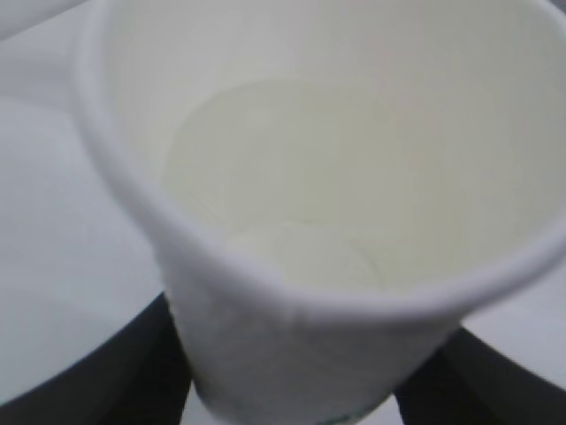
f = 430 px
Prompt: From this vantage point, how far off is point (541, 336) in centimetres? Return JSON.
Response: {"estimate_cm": 22.5}

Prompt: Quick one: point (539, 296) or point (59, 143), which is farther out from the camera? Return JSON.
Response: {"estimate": "point (59, 143)"}

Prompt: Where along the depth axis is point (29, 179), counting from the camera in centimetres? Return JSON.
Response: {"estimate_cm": 28.5}

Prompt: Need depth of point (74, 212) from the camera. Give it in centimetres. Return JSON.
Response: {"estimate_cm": 26.8}

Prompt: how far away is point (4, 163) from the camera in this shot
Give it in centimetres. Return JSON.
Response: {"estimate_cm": 29.5}

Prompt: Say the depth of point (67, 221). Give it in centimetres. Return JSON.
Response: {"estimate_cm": 26.1}

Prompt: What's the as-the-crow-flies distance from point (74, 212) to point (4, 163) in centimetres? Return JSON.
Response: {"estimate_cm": 7.3}

